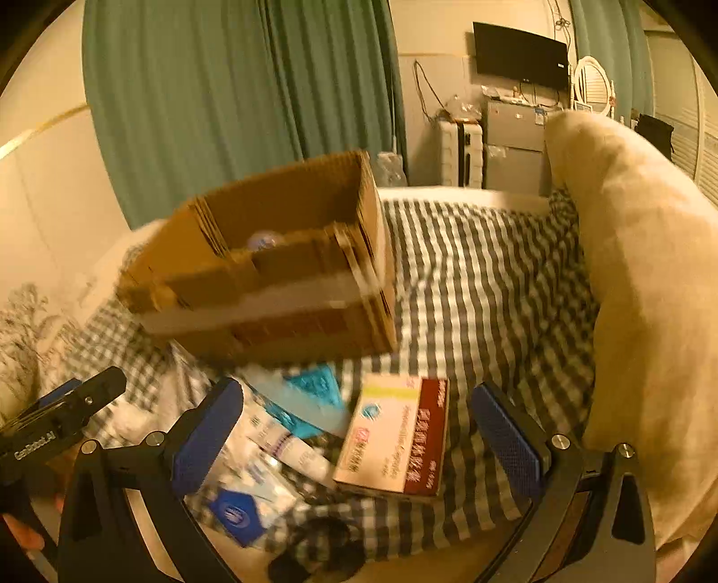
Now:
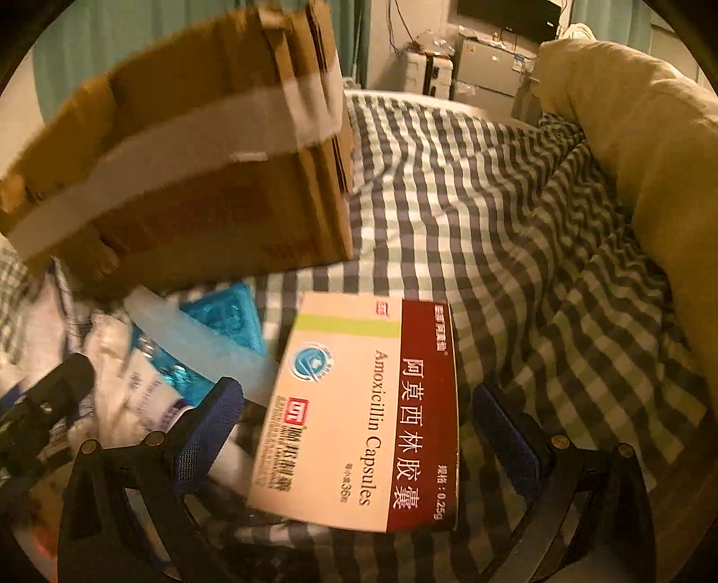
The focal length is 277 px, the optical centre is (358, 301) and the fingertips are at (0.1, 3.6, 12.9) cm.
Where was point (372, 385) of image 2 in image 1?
[402, 422]
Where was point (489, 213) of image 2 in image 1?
[490, 310]
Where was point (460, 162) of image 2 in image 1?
[473, 266]
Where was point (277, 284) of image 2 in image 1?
[349, 366]
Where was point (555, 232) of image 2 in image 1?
[533, 320]
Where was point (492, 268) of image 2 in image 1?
[489, 351]
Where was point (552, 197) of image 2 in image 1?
[537, 291]
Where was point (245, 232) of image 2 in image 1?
[330, 337]
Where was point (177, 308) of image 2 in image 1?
[282, 378]
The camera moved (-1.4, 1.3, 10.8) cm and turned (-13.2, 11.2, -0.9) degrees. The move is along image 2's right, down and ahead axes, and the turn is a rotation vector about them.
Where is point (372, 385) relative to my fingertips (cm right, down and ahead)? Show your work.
In image 1: (402, 422)
Lens distortion: too large to triangulate
Depth ≈ 10.3 cm
Right of the camera = (x − centre x) × depth / focal length = (372 − 358) × 10.3 / 277 = 0.5 cm
Down from the camera = (y − centre y) × depth / focal length = (385 − 301) × 10.3 / 277 = 3.1 cm
From the fingertips = (right, down, depth) − fingertips = (0.5, 3.1, 10.3) − (0.1, 3.6, 12.9) = (0.4, -0.5, -2.6) cm
If I closed now, would that point be between the fingertips? maybe
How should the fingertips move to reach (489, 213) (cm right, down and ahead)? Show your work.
In image 1: (490, 310)
Lens distortion: large, but it has little effect on this depth
Corrected for the turn = (490, 310) rotated by (13.2, -11.2, 0.9) degrees = (430, 248)
Parallax in x = 430 − 489 = -59 px
Pixels from centre = 430 − 358 = 72 px
Depth = (focal length × move right − pixels from centre × move ahead) / parallax = (277 × (-1.4) − 72 × 10.8) / (-59) = (-387.8 − 777.6) / (-59) = -1165.4 / (-59) = 19.8 cm
Right of the camera ≈ 10.6 cm
Down from the camera ≈ -7.1 cm
From the fingertips = (right, down, depth) − fingertips = (10.6, -7.1, 19.8) − (0.1, 3.6, 12.9) = (10.5, -10.7, 6.9) cm
If I closed now, would that point be between the fingertips? no
